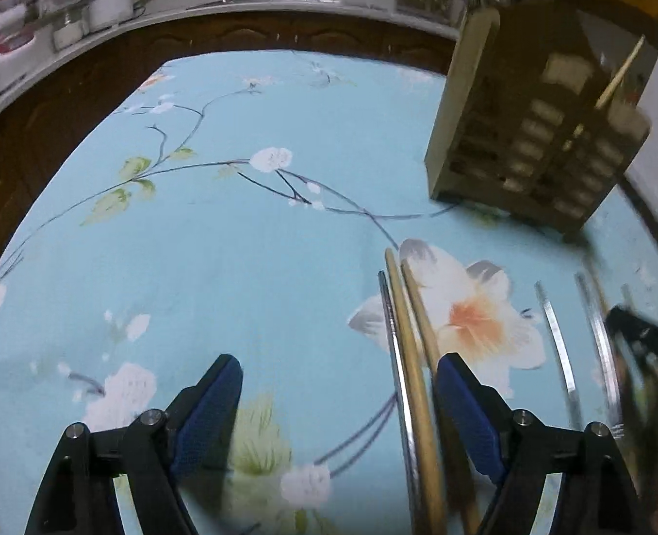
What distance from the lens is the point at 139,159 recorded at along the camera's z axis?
0.196 metres

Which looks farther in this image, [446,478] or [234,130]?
[234,130]

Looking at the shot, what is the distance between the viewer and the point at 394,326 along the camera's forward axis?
0.138m

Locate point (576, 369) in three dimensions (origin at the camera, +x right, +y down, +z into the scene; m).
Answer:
(0.153, 0.062, 0.130)

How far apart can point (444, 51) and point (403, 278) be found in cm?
120.4

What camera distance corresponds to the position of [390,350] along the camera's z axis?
13.0cm

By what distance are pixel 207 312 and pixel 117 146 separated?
203mm

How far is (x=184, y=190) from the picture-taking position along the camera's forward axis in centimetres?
17.7

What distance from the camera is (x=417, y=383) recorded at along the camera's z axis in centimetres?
12.1

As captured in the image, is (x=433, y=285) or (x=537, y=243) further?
(x=537, y=243)

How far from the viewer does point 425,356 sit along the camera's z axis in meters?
0.130

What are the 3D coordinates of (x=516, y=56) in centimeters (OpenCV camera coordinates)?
(9.9, -11.5, 10.7)

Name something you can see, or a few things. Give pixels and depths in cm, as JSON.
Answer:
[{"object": "holder", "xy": [520, 143], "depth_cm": 14.9}]

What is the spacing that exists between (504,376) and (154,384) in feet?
0.546

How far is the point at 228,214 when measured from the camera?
16.8 cm

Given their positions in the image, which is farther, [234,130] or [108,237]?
[234,130]

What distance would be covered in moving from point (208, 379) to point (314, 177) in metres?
0.147

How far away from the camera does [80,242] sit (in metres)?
0.143
